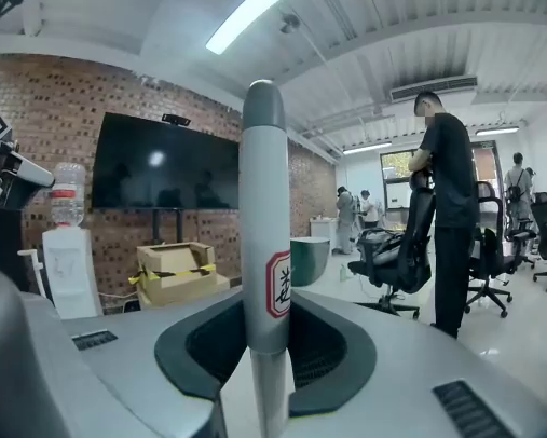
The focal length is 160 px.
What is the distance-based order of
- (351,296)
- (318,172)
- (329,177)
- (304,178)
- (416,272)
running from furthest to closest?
1. (329,177)
2. (318,172)
3. (304,178)
4. (351,296)
5. (416,272)

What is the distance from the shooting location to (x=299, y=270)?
218.8 centimetres

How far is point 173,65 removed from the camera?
4.850 feet

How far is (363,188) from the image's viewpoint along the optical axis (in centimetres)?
462.8

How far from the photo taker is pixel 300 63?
1.676 m

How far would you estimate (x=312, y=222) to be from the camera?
393.9 centimetres

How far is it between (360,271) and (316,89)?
110.16 inches

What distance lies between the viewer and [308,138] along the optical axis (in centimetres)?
367.2

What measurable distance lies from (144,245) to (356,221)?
13.603 feet

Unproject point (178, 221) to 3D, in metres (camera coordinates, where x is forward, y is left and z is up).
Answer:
(1.438, 0.909, -0.040)

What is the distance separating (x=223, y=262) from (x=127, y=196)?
1.474m

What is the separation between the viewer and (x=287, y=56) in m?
1.567

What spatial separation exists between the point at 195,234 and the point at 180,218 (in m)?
0.453

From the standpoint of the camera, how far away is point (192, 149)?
4.410 feet

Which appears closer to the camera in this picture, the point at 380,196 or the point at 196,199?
the point at 196,199

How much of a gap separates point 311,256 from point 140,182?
2.057 metres

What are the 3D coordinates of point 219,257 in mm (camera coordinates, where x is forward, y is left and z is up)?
(2120, 719, -522)

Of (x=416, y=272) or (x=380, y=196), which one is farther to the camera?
(x=380, y=196)

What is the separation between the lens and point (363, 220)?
153.96 inches

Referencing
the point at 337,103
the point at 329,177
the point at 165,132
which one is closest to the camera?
the point at 165,132

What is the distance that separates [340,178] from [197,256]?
5021mm

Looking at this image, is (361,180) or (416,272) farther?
(361,180)

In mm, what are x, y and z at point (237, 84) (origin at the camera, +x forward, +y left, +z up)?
(2099, 580, 2167)
